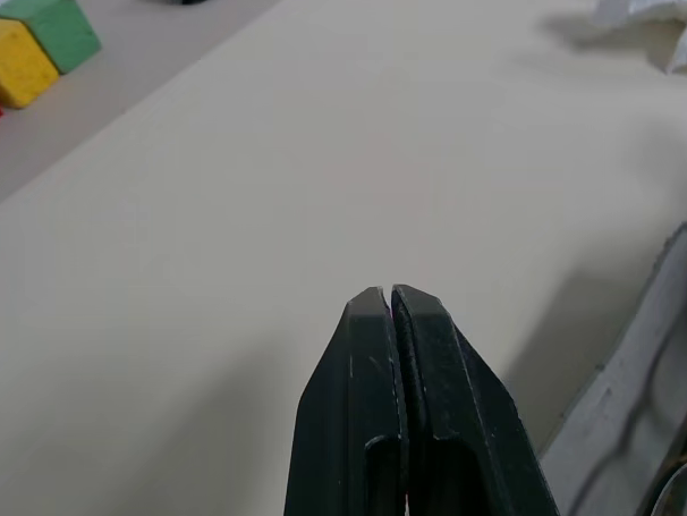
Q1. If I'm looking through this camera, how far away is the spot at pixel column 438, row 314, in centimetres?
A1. 7.7 cm

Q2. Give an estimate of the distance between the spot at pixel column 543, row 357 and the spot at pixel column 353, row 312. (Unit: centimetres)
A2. 9.9 cm

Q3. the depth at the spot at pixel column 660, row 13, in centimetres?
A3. 24.2 cm

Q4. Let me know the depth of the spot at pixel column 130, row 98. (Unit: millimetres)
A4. 293 mm

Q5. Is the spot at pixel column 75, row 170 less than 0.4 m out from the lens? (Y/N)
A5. Y

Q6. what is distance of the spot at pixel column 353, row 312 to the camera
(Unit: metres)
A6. 0.079 m

